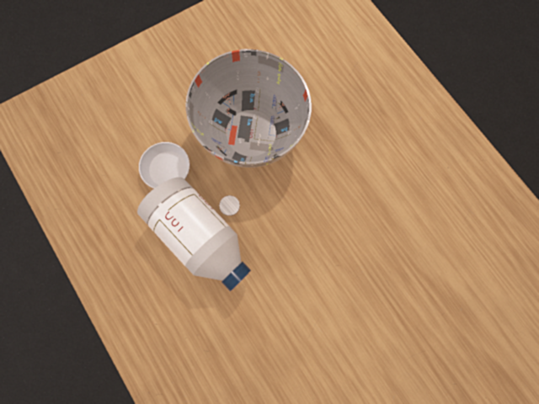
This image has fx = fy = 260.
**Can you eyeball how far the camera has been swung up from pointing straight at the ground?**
11 degrees.

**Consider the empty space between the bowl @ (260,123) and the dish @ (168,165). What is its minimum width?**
3.2cm.

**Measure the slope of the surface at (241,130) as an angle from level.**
0 degrees.

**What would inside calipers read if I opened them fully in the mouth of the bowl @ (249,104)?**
12.3cm.

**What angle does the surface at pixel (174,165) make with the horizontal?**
0 degrees.

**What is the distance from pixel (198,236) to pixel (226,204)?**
7.3cm.

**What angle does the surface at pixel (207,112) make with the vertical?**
28 degrees.

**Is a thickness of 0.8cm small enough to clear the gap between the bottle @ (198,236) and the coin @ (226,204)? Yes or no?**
Yes.

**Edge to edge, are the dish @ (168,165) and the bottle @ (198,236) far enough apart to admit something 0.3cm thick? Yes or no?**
Yes.

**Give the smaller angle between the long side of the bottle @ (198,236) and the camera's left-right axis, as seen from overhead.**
46 degrees.

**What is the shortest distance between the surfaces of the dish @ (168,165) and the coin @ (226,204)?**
4.8cm.

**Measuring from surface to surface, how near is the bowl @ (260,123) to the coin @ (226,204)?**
4.1cm.

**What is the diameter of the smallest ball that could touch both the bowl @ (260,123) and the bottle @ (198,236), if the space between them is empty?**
4.1cm.

